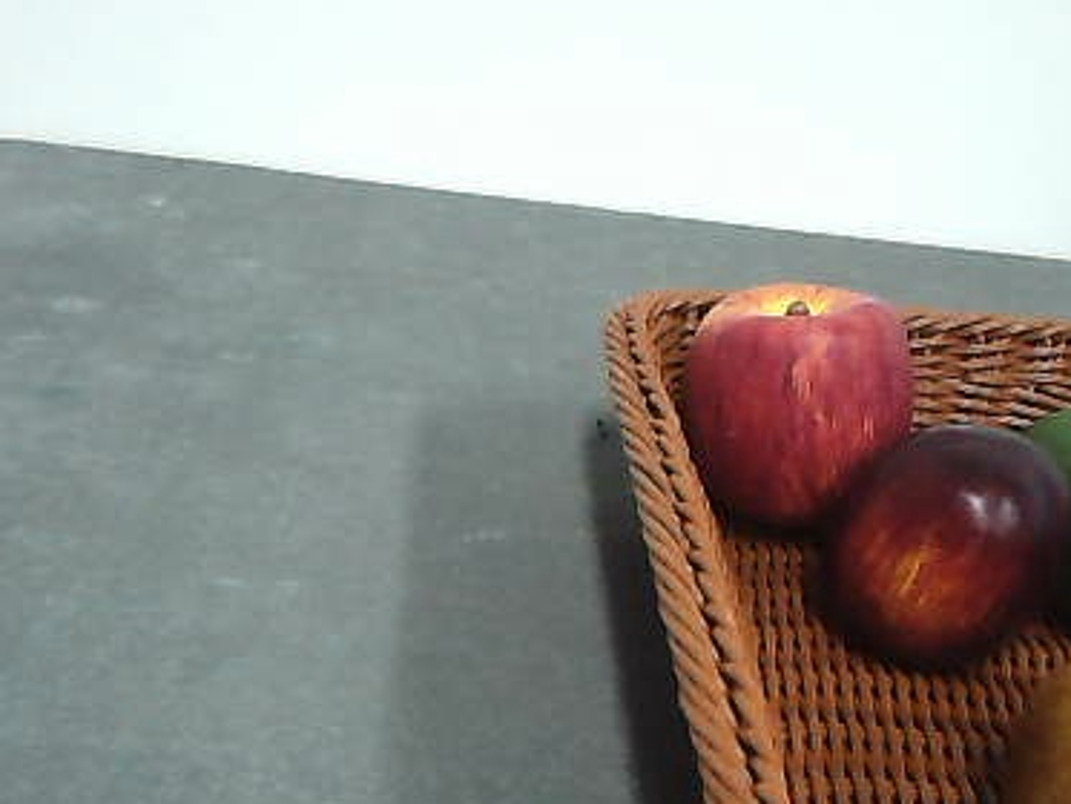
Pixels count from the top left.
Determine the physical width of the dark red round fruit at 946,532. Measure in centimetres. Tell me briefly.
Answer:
Probably around 5.6 cm.
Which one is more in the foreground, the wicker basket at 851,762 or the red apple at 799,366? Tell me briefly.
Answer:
The wicker basket is nearer the lens.
